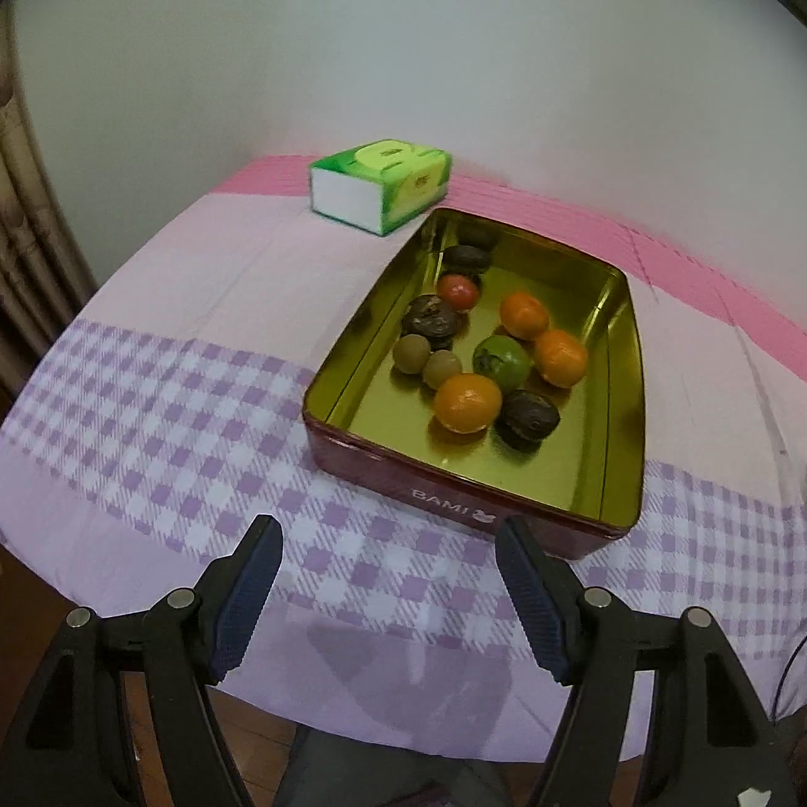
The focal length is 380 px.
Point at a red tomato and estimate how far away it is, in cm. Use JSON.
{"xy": [458, 290], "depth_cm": 26.1}
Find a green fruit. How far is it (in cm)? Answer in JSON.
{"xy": [500, 357], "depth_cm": 22.2}
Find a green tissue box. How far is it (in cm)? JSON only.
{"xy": [372, 186], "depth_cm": 29.9}
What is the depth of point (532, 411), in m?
0.208
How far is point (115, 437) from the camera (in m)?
0.212
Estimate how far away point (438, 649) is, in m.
0.162
